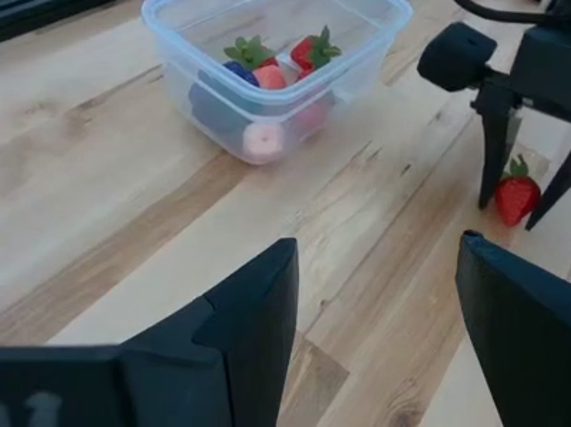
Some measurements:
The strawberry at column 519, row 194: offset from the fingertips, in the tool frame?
Right: 12.2 cm; down: 6.8 cm; forward: 20.6 cm
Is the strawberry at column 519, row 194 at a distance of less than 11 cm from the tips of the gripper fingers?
No
